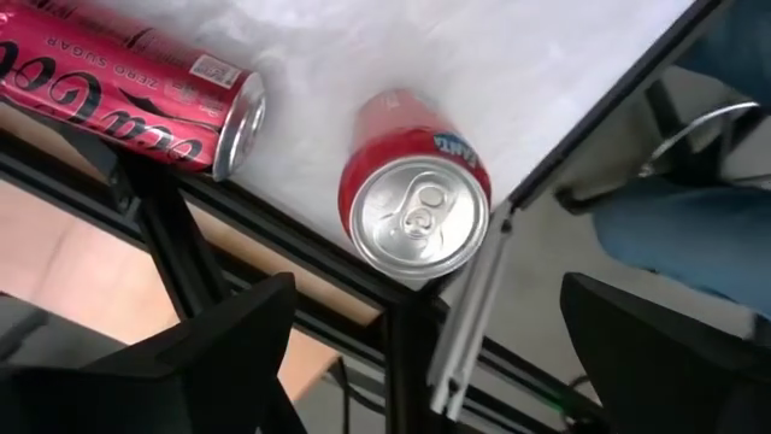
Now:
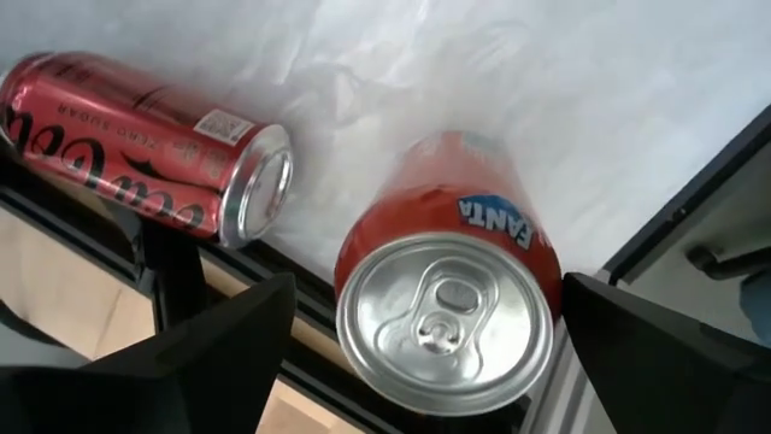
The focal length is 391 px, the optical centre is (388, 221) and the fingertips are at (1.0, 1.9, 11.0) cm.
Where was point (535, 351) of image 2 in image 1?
[473, 232]
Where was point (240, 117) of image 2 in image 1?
[227, 63]
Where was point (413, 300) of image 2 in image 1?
[402, 202]
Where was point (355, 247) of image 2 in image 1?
[362, 168]
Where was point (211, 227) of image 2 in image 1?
[206, 160]
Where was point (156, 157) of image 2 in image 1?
[155, 95]
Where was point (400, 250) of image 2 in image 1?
[395, 168]
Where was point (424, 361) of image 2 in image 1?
[406, 244]
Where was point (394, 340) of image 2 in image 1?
[386, 231]
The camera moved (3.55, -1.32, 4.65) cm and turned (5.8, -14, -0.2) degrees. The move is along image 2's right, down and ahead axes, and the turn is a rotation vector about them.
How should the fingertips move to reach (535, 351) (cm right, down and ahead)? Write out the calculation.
Same point in image 1: (473, 232)
Lens distortion: small
Without the rotation = (473, 232) rotated by (-5.8, 14, 0.2) degrees = (582, 275)
Shift in y = 275 − 351 = -76 px
Pixels from centre = 275 − 221 = 54 px
Depth = (focal length × move down − pixels from centre × move ahead) / shift = (391 × (-1.32) − 54 × 4.65) / (-76) = (-516.12 − 251.1) / (-76) = -767.22 / (-76) = 10.1 cm
Right of the camera = (x − centre x) × depth / focal length = (535 − 388) × 10.1 / 391 = 3.8 cm
Down from the camera = (y − centre y) × depth / focal length = (351 − 221) × 10.1 / 391 = 3.4 cm
From the fingertips = (right, down, depth) − fingertips = (3.8, 3.4, 10.1) − (1.0, 1.9, 11.0) = (2.8, 1.5, -0.9) cm
If I closed now, would that point be between the fingertips? maybe
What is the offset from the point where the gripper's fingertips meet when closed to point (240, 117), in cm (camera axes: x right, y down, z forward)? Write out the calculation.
Same point in image 1: (227, 63)
Lens distortion: small
Without the rotation = (227, 63) rotated by (-5.8, 14, 0.2) degrees = (334, 116)
Shift in x = 334 − 240 = 94 px
Pixels from centre = 334 − 388 = -54 px
Depth = (focal length × move right − pixels from centre × move ahead) / shift = (391 × 3.55 − (-54) × 4.65) / 94 = (1388.05 − (-251.1)) / 94 = 1639.15 / 94 = 17.4 cm
Right of the camera = (x − centre x) × depth / focal length = (240 − 388) × 17.4 / 391 = -6.6 cm
Down from the camera = (y − centre y) × depth / focal length = (117 − 221) × 17.4 / 391 = -4.6 cm
From the fingertips = (right, down, depth) − fingertips = (-6.6, -4.6, 17.4) − (1.0, 1.9, 11.0) = (-7.6, -6.5, 6.4) cm
If I closed now, would that point be between the fingertips? no
